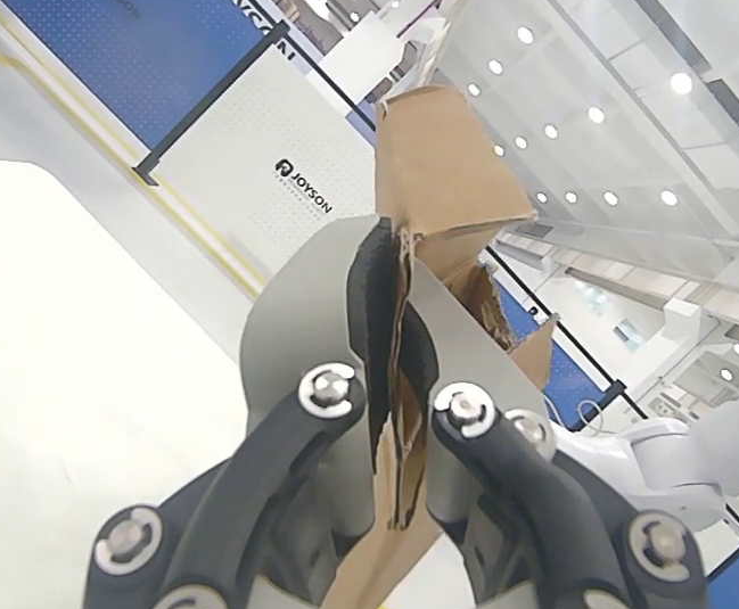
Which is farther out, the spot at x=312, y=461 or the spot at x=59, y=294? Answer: the spot at x=59, y=294
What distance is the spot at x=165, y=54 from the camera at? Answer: 297 cm
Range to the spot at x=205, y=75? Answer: 299 cm
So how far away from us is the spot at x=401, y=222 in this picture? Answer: 12 cm
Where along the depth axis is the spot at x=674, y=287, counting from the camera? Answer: 627 cm
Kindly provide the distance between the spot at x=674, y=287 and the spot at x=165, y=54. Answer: 593 cm
